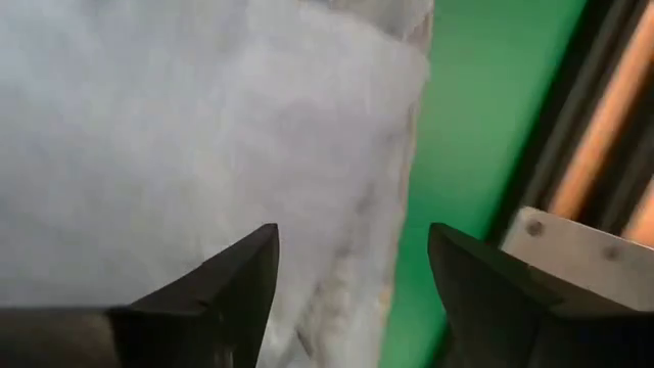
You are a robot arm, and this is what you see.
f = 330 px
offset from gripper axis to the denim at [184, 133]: left: 0.09 m and up: 0.02 m
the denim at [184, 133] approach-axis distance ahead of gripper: 0.08 m
